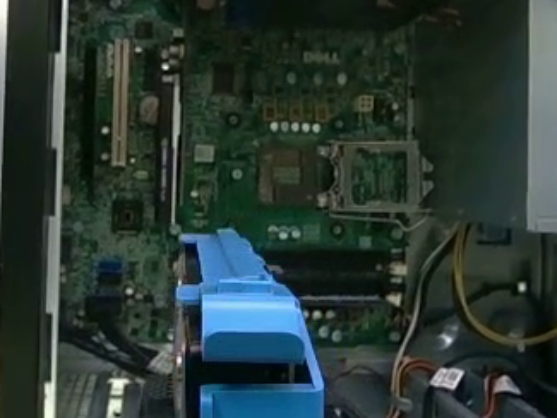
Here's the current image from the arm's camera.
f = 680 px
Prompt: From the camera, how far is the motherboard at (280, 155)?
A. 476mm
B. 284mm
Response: A

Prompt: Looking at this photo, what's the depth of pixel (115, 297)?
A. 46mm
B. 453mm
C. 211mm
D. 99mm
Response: B

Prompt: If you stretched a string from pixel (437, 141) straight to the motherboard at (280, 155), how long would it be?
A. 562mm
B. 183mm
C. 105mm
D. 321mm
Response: C

